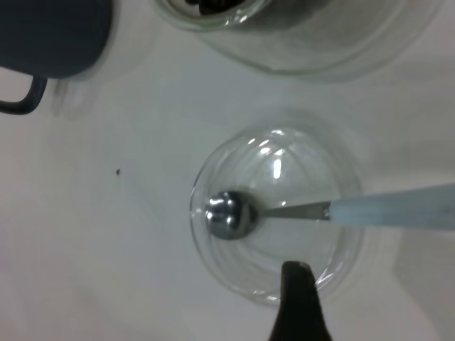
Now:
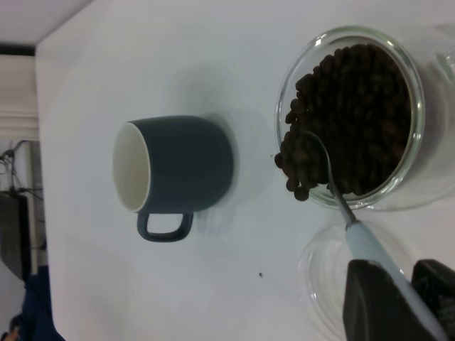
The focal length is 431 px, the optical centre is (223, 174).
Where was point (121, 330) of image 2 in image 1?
out of view
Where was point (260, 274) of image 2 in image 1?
[117, 171]
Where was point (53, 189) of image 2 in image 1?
out of view
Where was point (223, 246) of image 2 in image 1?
[78, 133]
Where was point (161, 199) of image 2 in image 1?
out of view
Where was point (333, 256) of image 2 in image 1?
[208, 151]
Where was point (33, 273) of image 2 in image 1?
out of view
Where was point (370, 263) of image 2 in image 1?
on the gripper
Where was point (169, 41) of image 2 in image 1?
out of view
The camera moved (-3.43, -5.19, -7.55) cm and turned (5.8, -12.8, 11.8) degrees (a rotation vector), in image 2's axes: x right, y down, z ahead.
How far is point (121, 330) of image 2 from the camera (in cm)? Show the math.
In image 1: out of view, so can't triangulate
Depth ~ 63.6 cm
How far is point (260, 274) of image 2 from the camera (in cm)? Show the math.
In image 1: (117, 171)
Lens distortion: small
Without the rotation = (117, 171) rotated by (-5.8, 12.8, -11.8) degrees = (220, 226)
Parallax in y = 226 - 274 = -48 px
Pixels from centre = 226 - 174 = 52 px
Depth = (focal length * move down - pixels from centre * move ahead) / parallax = (431 * (-5.19) - 52 * (-7.55)) / (-48) = (-2236.89 - (-392.6)) / (-48) = -1844.29 / (-48) = 38.4 cm
